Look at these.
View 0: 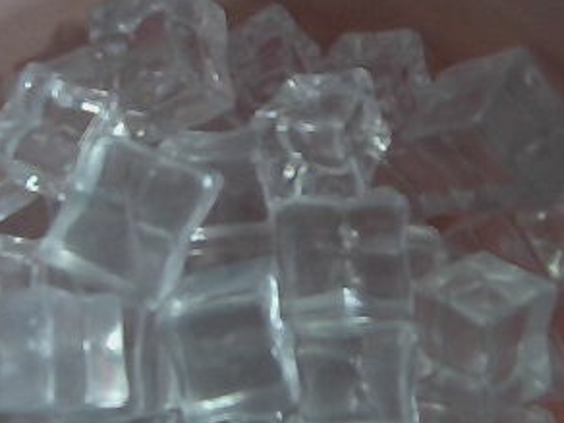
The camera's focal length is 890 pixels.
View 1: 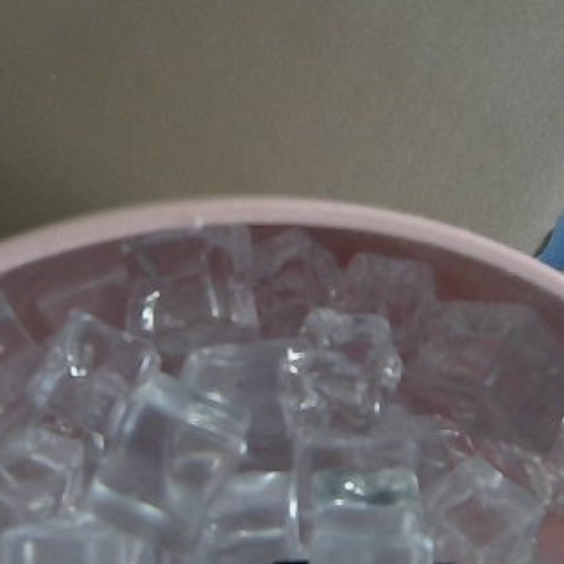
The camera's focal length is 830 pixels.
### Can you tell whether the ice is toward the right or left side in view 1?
Left.

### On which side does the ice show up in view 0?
Left.

